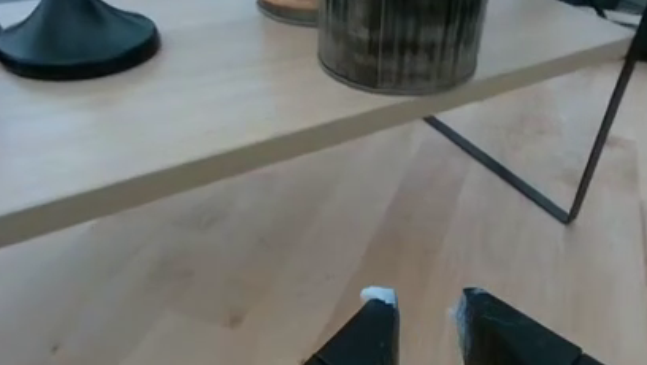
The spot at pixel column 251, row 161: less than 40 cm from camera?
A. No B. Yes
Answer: B
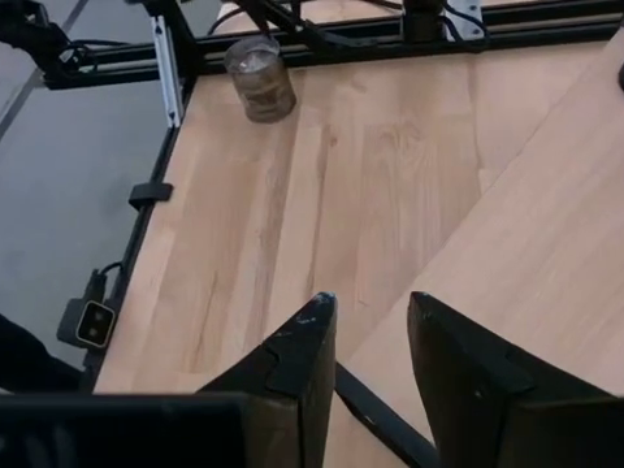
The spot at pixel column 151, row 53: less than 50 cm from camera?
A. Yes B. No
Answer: B
